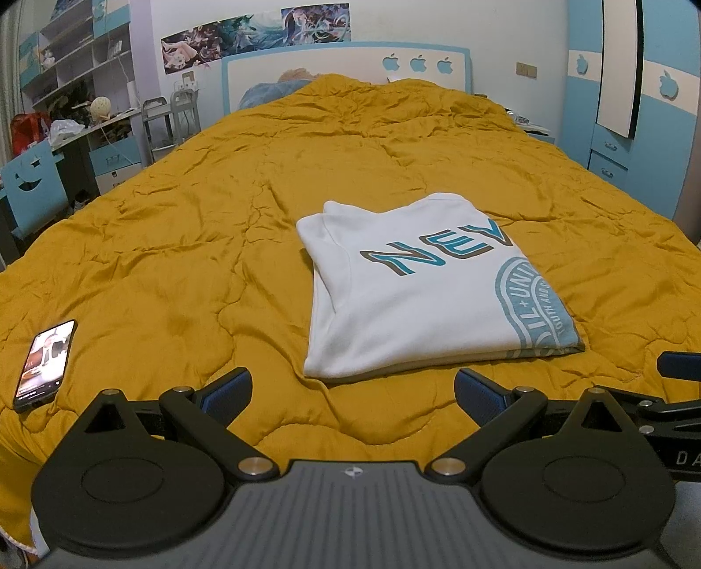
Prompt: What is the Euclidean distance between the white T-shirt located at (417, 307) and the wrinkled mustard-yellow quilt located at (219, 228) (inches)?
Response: About 14.6 inches

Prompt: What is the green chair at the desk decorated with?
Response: The chair is blue, with a smiling face.

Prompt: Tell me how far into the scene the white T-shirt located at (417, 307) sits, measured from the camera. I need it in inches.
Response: About 10.7 inches

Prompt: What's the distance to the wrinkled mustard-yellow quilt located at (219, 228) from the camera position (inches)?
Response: About 19.7 inches

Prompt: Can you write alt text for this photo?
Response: A robot gripper faces a folded white garment and a phone on a mustard-yellow quilt in a bedroom.

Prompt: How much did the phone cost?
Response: The photo can't show what the phone cost.

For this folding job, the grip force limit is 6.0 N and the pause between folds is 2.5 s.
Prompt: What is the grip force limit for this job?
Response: The grip force limit is 6.0 N.

